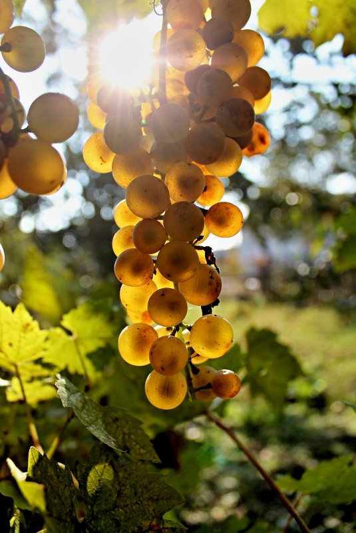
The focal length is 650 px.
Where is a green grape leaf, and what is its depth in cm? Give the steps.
Pixel: (108, 423)
Opposite edges: (56, 384), (157, 459)
Size in pixels = √((157 − 56)² + (459 − 384)²) = 126 px
Actual size ≈ 5.4 cm
Distance = focal length × actual size ÷ size in pixels = 650 × 5.4 ÷ 126 = 27.9 cm
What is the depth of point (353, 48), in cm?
39.5
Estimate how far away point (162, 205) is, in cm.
27.4
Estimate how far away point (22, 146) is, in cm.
23.4
